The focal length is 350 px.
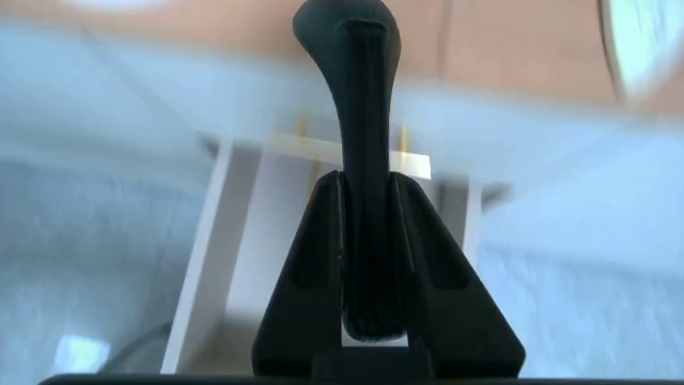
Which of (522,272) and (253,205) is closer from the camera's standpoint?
(253,205)

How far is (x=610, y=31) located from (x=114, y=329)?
109.3 centimetres

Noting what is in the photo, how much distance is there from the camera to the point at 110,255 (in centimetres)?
89.4

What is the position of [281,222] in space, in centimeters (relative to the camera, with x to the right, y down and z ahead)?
(-9.2, 4.9, 55.1)

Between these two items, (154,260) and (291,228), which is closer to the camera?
(291,228)

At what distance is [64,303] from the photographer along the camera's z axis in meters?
0.896

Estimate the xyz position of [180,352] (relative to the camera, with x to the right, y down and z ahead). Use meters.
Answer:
(-0.210, 0.211, 0.457)

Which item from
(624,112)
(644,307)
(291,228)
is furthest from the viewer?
(644,307)

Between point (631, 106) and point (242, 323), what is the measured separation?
53.5 cm

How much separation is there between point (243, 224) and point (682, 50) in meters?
0.512

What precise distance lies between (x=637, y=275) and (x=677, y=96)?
856 millimetres

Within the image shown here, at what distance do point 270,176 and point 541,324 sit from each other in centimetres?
74.3

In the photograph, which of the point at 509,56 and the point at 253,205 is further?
the point at 253,205

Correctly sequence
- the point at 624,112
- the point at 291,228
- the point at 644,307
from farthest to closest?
1. the point at 644,307
2. the point at 291,228
3. the point at 624,112

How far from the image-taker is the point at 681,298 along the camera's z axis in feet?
2.698

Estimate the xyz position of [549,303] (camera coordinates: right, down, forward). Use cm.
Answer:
(50.7, 26.9, 83.8)

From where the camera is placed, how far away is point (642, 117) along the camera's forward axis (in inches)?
7.39

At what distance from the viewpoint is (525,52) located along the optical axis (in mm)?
192

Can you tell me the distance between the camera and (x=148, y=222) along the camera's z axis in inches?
35.49

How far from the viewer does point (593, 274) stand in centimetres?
82.5

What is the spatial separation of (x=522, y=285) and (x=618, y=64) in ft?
2.543

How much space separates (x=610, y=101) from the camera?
0.186 m

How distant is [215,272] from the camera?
1.685ft
